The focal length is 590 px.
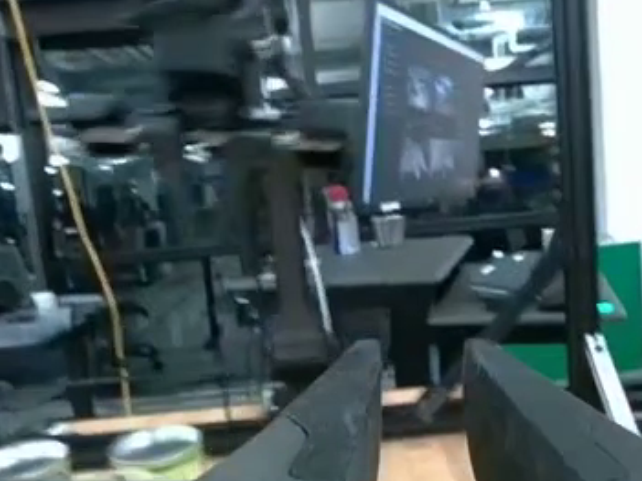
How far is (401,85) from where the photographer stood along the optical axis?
1083 millimetres

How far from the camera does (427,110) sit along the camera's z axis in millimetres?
1189

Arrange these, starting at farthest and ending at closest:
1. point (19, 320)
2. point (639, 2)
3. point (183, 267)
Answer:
point (183, 267), point (639, 2), point (19, 320)

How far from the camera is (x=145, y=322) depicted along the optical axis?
356.1 cm

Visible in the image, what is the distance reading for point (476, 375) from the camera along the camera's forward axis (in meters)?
0.091

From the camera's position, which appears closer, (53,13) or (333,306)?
(333,306)

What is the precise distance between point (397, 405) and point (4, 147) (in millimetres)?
3268

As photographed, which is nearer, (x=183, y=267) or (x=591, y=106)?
(x=591, y=106)

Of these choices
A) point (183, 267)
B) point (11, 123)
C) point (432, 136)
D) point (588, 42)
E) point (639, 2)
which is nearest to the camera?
point (588, 42)

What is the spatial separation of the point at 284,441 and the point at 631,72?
3382mm

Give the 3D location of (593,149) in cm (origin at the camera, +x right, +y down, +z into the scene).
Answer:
(32.9, -11.0, 69.4)

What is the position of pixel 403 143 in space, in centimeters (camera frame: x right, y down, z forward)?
(15.9, -18.4, 112.8)

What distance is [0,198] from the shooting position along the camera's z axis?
3.439 meters

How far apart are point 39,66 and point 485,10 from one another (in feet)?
8.133

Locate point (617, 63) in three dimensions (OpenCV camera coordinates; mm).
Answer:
(1515, -907, 2935)

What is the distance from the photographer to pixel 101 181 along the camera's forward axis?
11.337 feet

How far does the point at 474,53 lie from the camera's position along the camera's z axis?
4.401 feet

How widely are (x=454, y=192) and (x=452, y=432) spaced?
0.761m

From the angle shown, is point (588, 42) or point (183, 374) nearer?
point (588, 42)

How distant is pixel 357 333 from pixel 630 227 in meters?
2.512

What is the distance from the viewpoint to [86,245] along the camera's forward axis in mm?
3446

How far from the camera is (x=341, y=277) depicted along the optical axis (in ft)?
3.875

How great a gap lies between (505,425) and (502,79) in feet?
11.814
